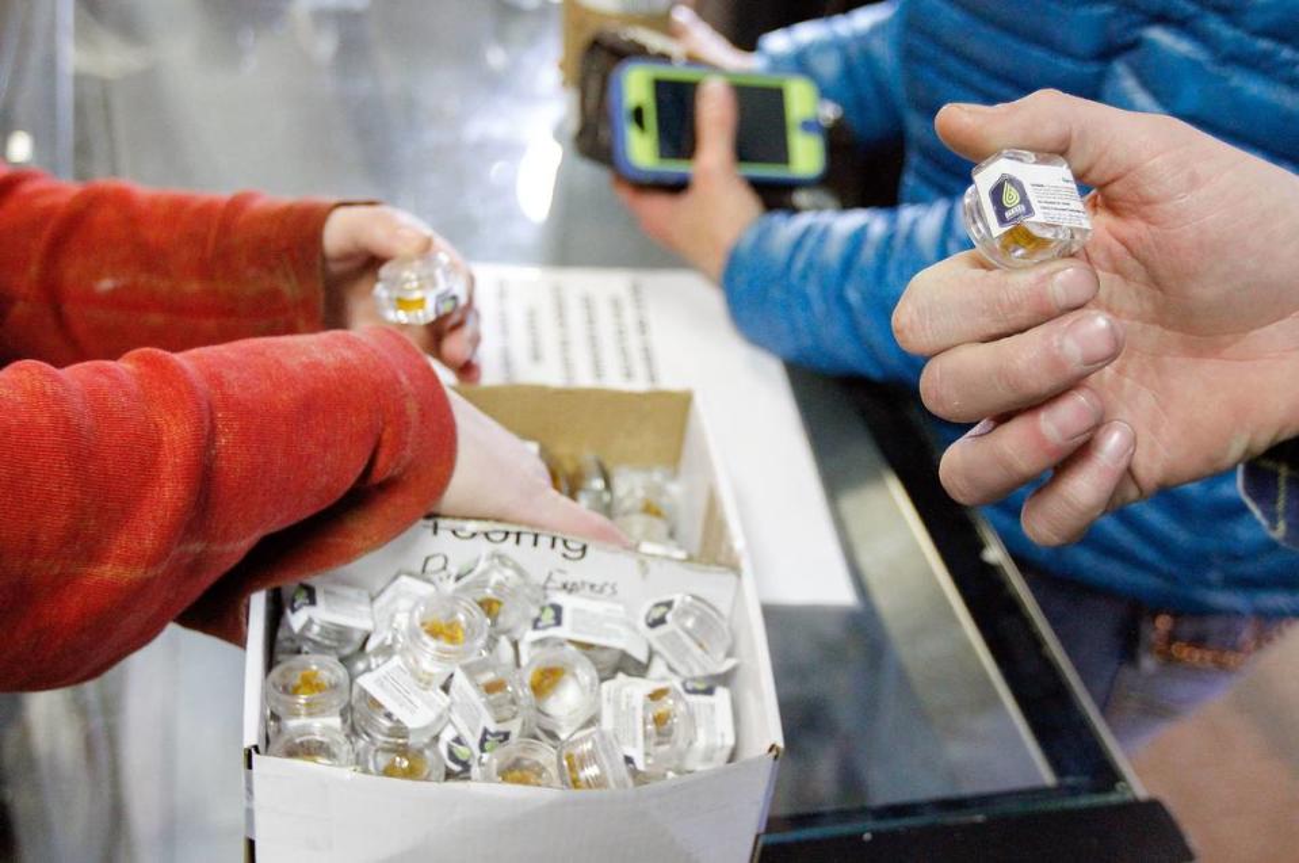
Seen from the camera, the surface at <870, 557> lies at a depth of 30.6in.
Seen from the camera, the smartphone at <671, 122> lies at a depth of 35.0in.
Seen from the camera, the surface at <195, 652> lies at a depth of 26.6in.
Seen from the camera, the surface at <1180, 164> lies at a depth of 22.1in.
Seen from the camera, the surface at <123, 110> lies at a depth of 36.1in.
